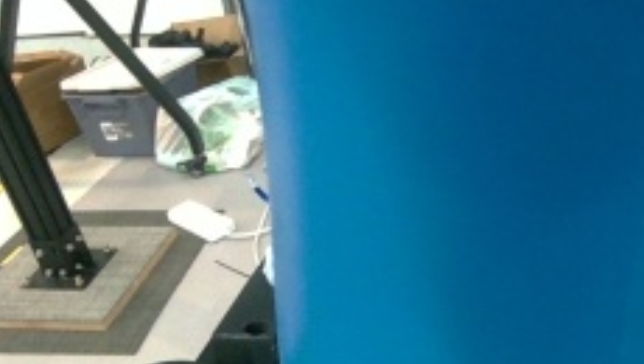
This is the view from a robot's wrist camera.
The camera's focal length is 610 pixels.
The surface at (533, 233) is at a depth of 0.04m.
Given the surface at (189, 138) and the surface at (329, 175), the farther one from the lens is the surface at (189, 138).
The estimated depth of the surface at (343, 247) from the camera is 0.05m.
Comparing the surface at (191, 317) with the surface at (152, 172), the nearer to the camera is the surface at (191, 317).
